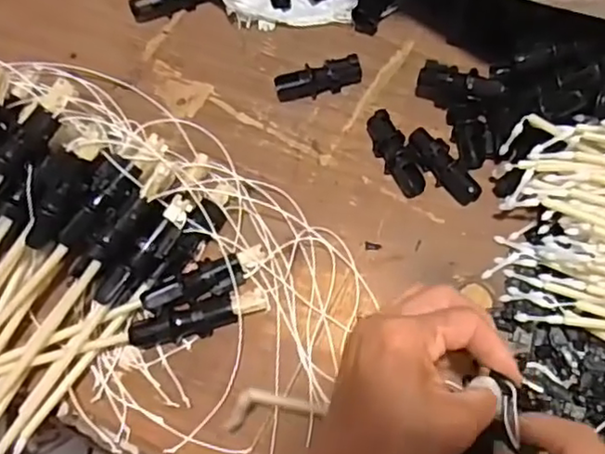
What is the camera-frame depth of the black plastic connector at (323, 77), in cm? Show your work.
Edges: (275, 89), (361, 69)
Real size across the view ≈ 7.0 cm
Apparent size = √((361 - 275)² + (89 - 69)²) = 88 px
Focal length ≈ 630 px
Depth = focal length × real size / apparent size = 630 × 7.0 / 88 = 50.1 cm
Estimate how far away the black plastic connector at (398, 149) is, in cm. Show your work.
Edges: (374, 112), (419, 195)
Real size across the view ≈ 7.0 cm
Apparent size = √((419 - 374)² + (195 - 112)²) = 94 px
Depth = focal length × real size / apparent size = 630 × 7.0 / 94 = 46.9 cm
